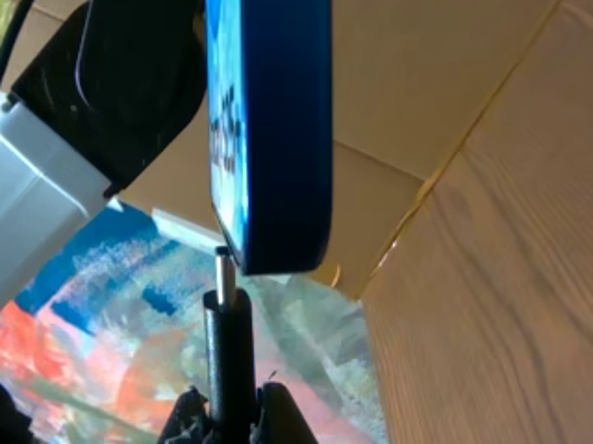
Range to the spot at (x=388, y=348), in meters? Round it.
0.78m.
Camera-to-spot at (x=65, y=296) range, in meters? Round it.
0.94m.
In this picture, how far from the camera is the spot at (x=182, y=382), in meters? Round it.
1.00m.
